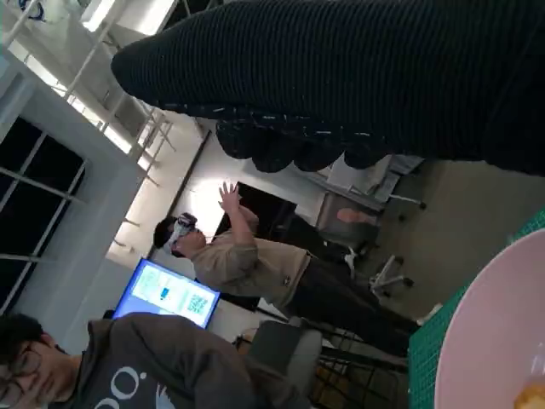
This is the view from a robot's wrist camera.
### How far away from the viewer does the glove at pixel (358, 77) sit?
Somewhere near 67 mm.

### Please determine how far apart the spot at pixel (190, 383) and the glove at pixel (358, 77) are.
Close to 736 mm.

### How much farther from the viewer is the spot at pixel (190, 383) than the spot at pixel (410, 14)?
611 mm more distance.

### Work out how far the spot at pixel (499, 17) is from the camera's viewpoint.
About 54 mm from the camera.

